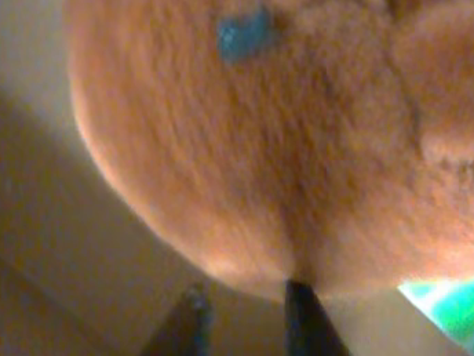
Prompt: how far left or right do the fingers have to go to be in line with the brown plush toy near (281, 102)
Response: right: 0.8 cm

